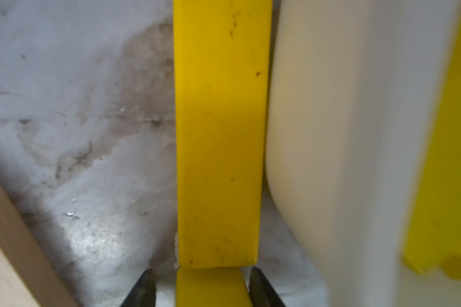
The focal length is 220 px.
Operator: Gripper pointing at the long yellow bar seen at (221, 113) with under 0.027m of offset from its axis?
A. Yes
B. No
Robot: B
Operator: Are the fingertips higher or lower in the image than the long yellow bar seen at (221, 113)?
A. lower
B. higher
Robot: A
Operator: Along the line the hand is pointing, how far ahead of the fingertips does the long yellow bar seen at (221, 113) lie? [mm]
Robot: 5mm
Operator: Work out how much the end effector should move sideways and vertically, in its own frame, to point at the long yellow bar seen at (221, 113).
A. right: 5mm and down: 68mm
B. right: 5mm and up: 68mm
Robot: B
